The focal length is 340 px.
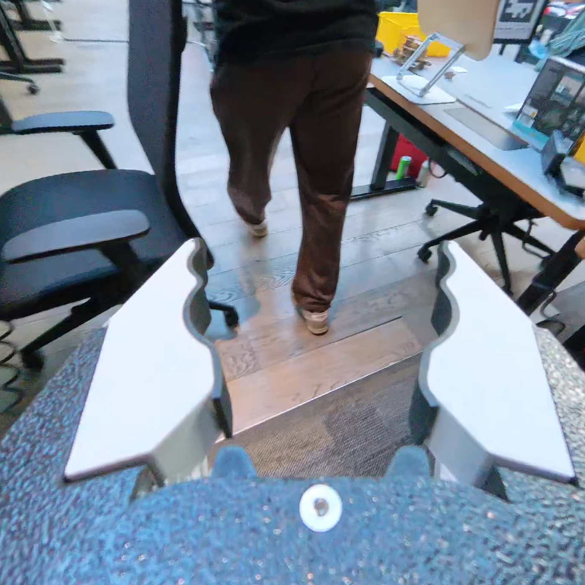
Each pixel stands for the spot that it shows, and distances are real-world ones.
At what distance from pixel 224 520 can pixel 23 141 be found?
9.079 ft

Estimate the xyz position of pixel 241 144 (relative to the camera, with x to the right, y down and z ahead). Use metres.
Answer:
(-0.137, -0.433, 0.974)

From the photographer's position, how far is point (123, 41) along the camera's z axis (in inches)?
136.18

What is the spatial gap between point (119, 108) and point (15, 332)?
1.901 metres

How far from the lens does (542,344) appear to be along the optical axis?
79mm

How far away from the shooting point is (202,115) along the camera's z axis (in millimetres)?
2488

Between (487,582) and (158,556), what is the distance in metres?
0.043

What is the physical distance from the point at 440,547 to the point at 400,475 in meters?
0.012

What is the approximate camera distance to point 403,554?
4.6 cm

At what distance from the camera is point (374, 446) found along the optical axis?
1.066m

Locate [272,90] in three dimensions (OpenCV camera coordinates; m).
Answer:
(-0.040, -0.486, 0.791)

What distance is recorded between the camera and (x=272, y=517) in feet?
0.169

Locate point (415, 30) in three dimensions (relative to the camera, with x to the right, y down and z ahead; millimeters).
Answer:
(465, -983, 1171)

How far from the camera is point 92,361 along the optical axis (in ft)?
0.275

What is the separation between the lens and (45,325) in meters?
1.320

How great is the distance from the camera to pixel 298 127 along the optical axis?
884mm
